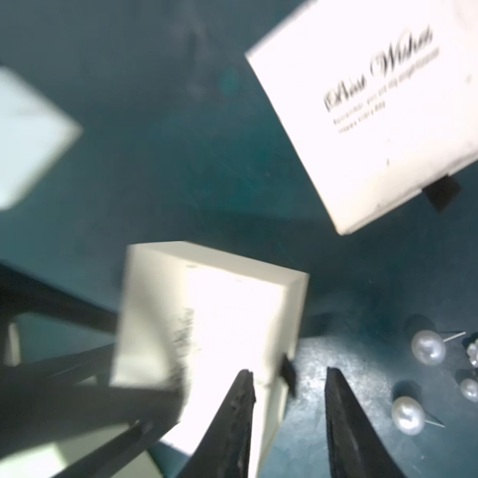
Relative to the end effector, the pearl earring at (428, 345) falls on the right.
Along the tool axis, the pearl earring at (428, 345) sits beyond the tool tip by 2.3 centimeters.
